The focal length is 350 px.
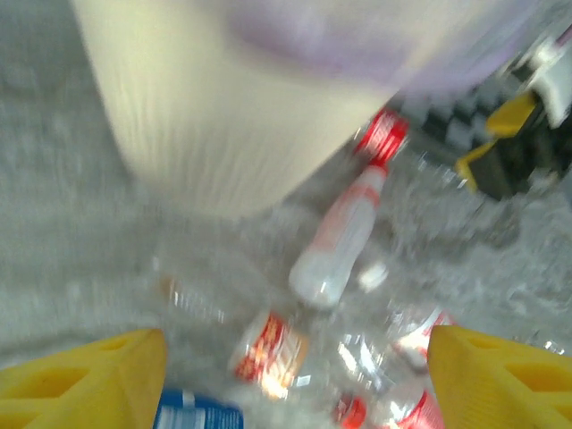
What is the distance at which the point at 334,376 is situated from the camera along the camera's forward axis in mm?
362

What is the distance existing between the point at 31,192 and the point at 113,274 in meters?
0.109

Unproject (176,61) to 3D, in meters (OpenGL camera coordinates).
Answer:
(-0.055, 0.074, -0.168)

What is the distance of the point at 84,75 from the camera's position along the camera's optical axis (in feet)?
1.265

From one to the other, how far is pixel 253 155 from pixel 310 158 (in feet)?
0.157

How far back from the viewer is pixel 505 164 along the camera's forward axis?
334 mm

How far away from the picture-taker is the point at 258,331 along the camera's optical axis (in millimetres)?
293

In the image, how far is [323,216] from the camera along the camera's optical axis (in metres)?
0.426

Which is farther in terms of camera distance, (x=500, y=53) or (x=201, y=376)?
(x=201, y=376)

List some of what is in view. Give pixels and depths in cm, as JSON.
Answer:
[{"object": "red-labelled bottle", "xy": [268, 353], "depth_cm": 28.8}, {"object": "bin", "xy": [223, 107], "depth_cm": 19.1}, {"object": "white bottle", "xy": [335, 246], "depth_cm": 34.9}]

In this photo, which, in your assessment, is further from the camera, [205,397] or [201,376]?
[201,376]

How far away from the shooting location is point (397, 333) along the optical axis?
39.1cm

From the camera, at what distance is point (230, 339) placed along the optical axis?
0.340 m

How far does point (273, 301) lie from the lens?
368 millimetres

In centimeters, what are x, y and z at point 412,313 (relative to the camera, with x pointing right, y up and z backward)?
(14.3, -11.5, -40.8)

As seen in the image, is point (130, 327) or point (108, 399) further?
point (130, 327)

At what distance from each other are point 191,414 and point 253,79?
23.8cm

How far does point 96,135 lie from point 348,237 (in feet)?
0.930
